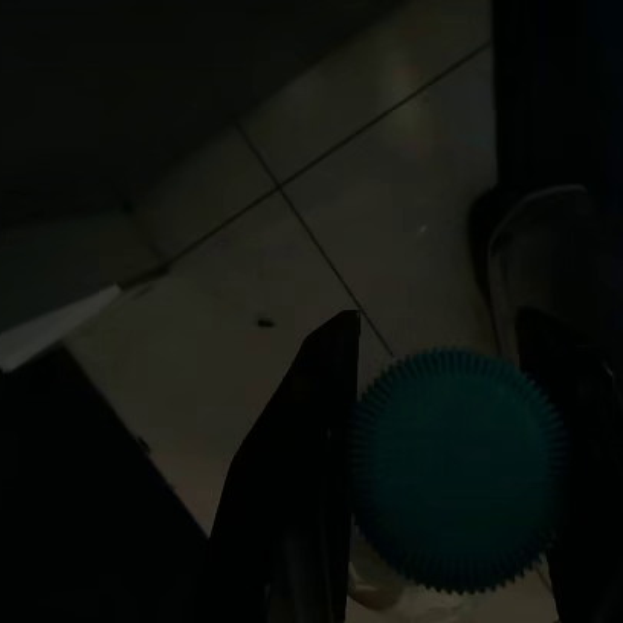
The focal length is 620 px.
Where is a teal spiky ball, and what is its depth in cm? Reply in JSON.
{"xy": [458, 440], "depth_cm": 7.8}
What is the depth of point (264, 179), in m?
0.635
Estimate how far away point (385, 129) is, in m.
0.616
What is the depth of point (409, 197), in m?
0.626
